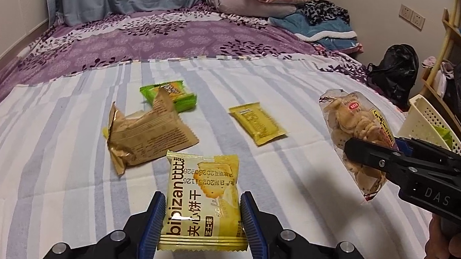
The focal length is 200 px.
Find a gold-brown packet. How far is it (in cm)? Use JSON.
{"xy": [144, 134], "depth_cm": 20.9}
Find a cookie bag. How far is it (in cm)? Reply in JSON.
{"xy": [356, 131], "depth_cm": 12.5}
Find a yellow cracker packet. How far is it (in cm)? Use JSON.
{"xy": [203, 194], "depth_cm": 12.0}
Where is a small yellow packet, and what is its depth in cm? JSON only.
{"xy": [256, 124], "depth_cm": 26.8}
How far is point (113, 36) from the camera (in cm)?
77.1
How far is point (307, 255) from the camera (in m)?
0.062
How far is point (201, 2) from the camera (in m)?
1.225
